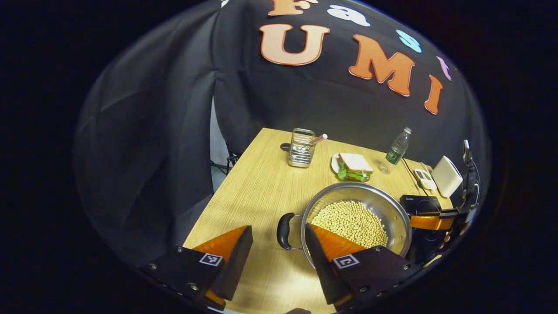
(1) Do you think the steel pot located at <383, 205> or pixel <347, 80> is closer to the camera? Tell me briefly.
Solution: The steel pot located at <383, 205>, by the look of it.
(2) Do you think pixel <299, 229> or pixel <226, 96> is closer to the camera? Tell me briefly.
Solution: Pixel <299, 229>, by the look of it.
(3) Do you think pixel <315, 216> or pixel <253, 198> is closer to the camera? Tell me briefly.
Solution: Pixel <315, 216>, by the look of it.
